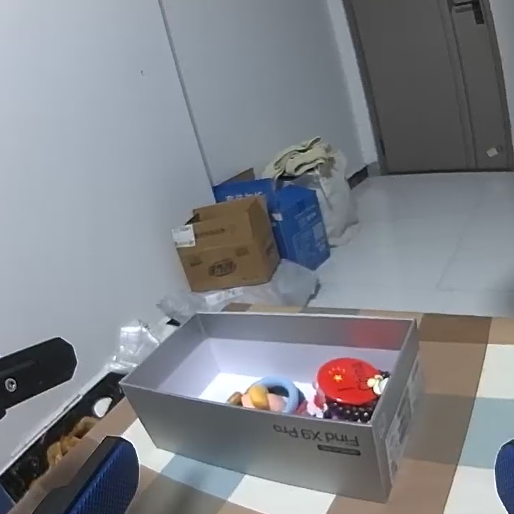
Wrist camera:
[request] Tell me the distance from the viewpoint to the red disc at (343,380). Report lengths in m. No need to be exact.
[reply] About 0.27 metres
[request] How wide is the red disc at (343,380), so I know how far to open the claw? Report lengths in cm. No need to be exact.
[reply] About 3 centimetres
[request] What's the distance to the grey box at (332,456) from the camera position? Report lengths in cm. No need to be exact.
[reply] About 21 centimetres
